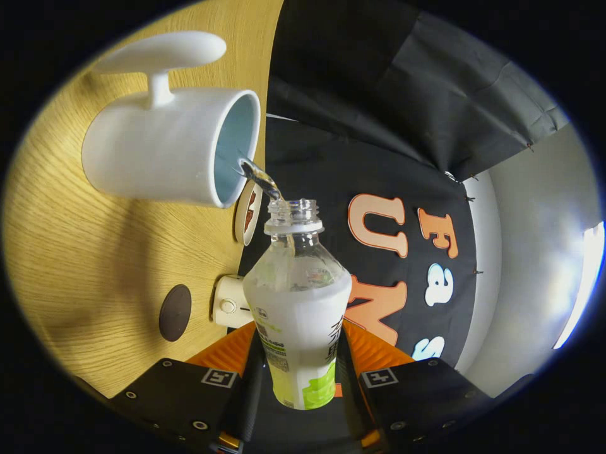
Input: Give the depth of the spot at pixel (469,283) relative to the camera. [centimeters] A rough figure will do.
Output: 89cm
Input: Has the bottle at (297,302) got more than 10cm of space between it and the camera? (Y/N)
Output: N
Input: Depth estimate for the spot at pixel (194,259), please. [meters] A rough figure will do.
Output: 0.28m
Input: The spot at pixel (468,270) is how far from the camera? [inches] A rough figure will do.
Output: 36in
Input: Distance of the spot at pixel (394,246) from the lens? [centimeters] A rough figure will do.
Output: 79cm
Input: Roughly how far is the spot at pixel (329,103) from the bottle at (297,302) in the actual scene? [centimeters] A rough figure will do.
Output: 96cm
